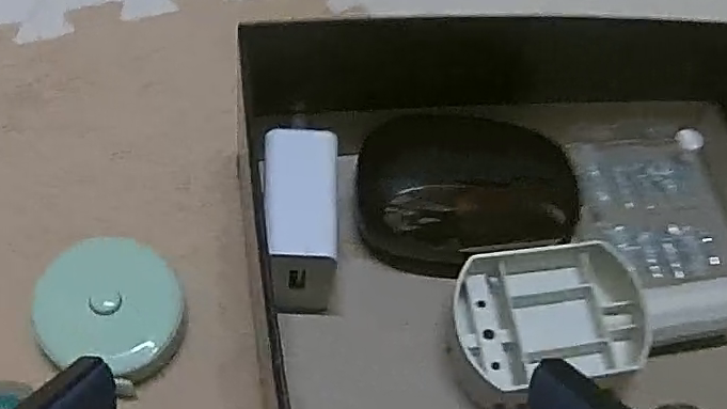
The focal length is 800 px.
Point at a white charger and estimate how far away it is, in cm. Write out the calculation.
Position in the image: (302, 237)
Endpoints: (300, 128), (300, 312)
Apparent span = 312 - 128 = 184 px
Actual span: about 5.9 cm
Distance from the camera = focal length * actual span / apparent span = 800 * 5.9 / 184 = 25.7 cm
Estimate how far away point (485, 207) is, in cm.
25.7
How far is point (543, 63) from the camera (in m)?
0.27
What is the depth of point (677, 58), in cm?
28.0
